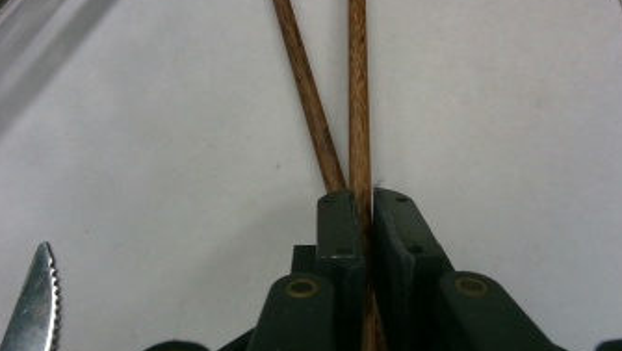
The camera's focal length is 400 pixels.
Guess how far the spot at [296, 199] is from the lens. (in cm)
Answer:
Its depth is about 12 centimeters.
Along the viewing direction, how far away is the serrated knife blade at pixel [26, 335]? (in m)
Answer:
It's 0.11 meters away.
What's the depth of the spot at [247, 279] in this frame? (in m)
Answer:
I'd say 0.11 meters.
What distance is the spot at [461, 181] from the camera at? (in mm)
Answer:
Roughly 121 millimeters.
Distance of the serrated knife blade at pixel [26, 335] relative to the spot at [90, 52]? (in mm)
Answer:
~84 millimeters
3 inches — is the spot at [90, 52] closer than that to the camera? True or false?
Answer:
false
